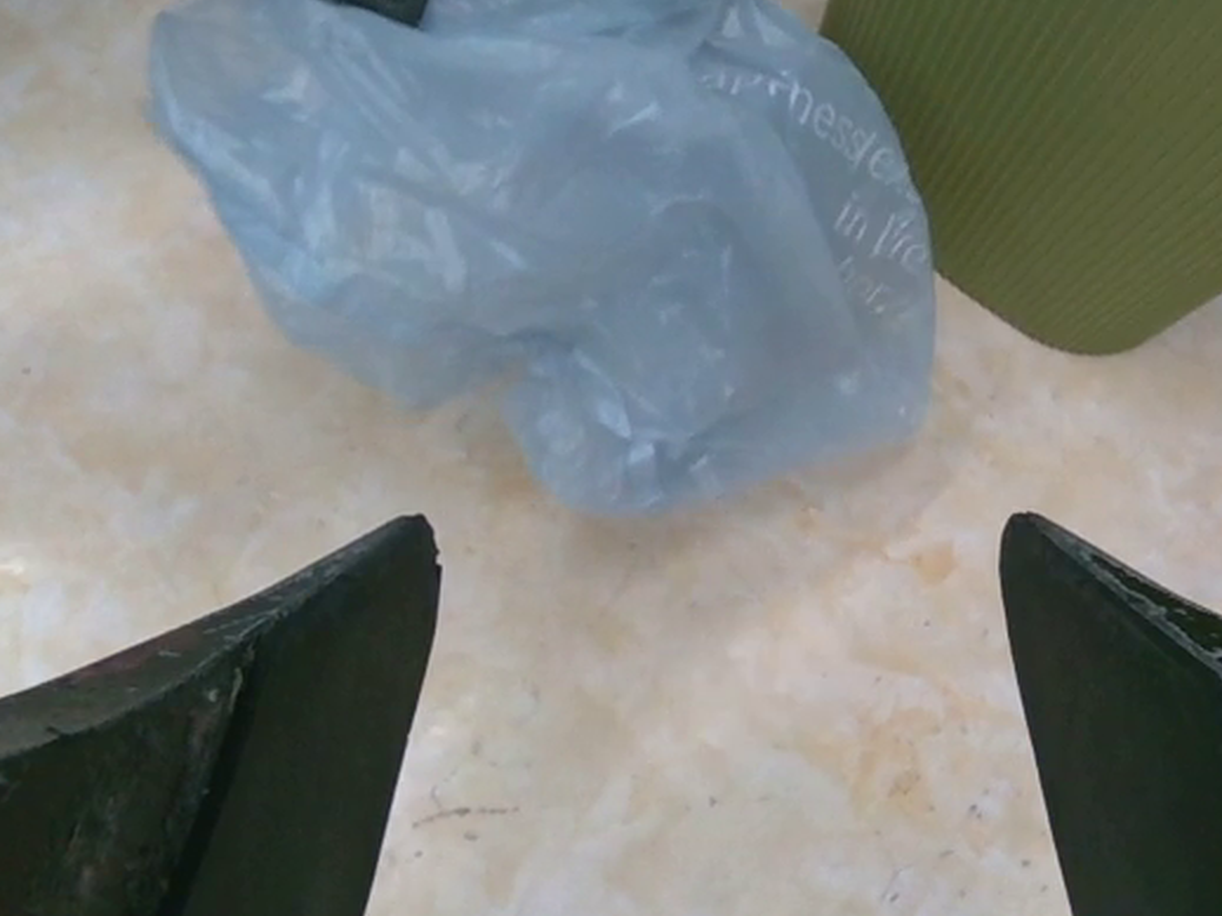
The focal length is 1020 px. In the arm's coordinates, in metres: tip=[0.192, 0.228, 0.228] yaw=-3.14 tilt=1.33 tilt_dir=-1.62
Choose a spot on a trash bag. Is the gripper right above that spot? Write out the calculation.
Trash bag: pixel (566, 196)
Where the gripper would land: (595, 736)
Error right in the image ≈ -0.026 m
Error up in the image ≈ 0.103 m
Image right, in the arm's axes = (cos(yaw), sin(yaw)) = (cos(-3.14), sin(-3.14)) = (-1.000, -0.002)
Image up, in the arm's axes = (-sin(yaw), cos(yaw)) = (0.002, -1.000)
Move = error right × image right + error up × image up = -0.026 × (-1.000, -0.002) + 0.103 × (0.002, -1.000) = (0.026, -0.103) m
Target = tip + move = (0.192, 0.228) + (0.026, -0.103) = (0.218, 0.125) m
Length of the move = √(0.026² + (-0.103)²) = 0.106 m
Lined up (within 0.02 m)? 0.106 ≥ 0.02, so no
